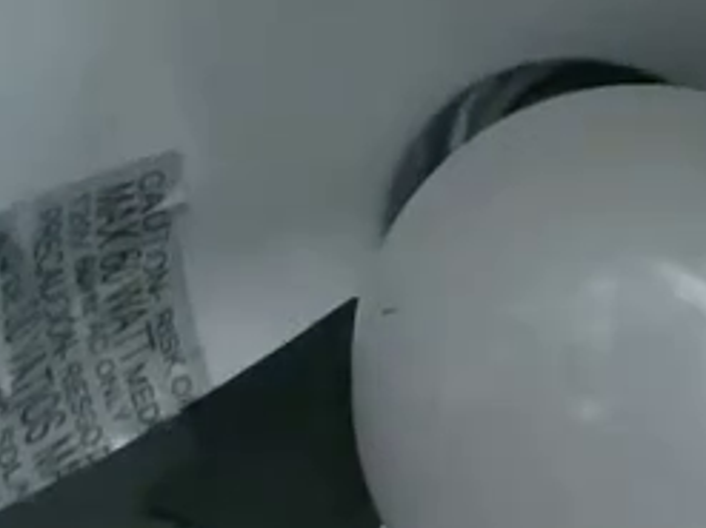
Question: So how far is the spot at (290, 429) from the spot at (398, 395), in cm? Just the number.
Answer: 1.0

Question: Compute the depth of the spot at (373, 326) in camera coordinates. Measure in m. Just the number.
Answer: 0.085

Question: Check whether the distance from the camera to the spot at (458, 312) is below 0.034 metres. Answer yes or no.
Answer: No

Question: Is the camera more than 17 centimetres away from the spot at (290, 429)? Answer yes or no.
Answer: No

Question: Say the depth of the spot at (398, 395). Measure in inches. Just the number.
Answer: 3.2

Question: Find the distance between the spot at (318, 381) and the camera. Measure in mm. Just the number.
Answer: 85

